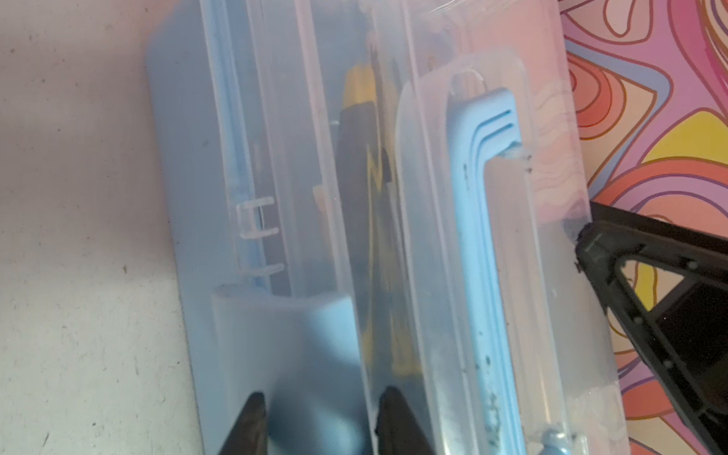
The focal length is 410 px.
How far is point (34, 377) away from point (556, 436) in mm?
177

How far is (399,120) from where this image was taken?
4.10 inches

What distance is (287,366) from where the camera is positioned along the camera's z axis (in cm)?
9.0

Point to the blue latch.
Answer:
[287,350]

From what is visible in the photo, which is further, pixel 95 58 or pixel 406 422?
pixel 95 58

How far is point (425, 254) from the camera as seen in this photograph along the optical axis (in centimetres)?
10.6

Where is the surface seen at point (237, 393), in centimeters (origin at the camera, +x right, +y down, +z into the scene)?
(-3.1, 3.7, 10.0)

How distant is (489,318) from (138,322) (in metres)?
0.135

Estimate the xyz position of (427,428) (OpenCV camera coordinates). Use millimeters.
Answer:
(14, 45, 107)

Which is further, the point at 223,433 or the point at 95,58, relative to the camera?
the point at 223,433

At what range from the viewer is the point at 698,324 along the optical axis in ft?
0.568

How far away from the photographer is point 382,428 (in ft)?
0.280

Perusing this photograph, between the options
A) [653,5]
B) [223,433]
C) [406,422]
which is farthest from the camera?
[653,5]

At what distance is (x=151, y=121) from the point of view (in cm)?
16.9

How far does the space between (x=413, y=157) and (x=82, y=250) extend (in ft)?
0.429

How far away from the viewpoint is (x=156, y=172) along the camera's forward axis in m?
0.170

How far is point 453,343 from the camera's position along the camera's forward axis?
0.107m

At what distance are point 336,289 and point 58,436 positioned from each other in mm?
120
